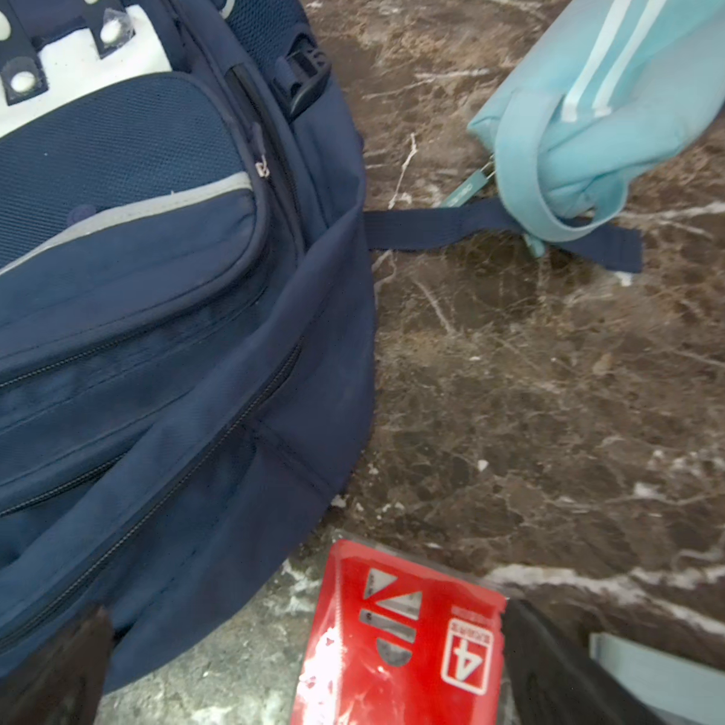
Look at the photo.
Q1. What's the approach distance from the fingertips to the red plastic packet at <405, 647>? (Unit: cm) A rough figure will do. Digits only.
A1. 4

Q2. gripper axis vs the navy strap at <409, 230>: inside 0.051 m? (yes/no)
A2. no

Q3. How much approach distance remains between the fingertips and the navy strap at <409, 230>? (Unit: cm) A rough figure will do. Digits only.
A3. 19

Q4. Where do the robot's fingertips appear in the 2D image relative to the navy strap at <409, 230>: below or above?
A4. below

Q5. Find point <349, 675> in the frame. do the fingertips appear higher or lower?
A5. higher

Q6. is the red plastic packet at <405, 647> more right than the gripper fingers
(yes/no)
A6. yes

